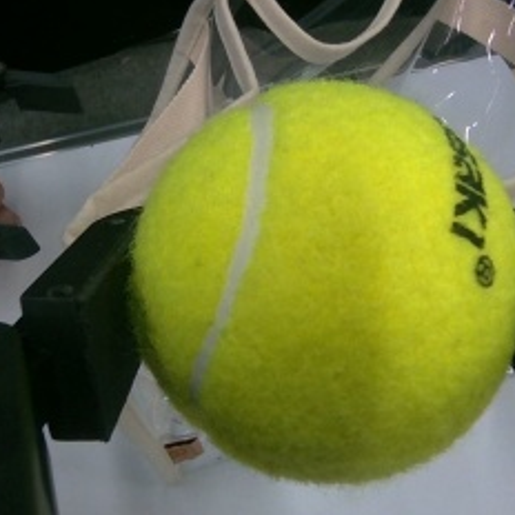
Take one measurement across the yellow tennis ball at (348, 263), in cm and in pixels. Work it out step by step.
Real span: about 6.1 cm
Edge pixels: (190, 421), (465, 147)
Span in the image = sqrt((465 - 190)^2 + (421 - 147)^2) = 388 px
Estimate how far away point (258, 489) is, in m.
0.290
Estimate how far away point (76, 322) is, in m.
0.070
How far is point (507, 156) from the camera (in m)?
0.395
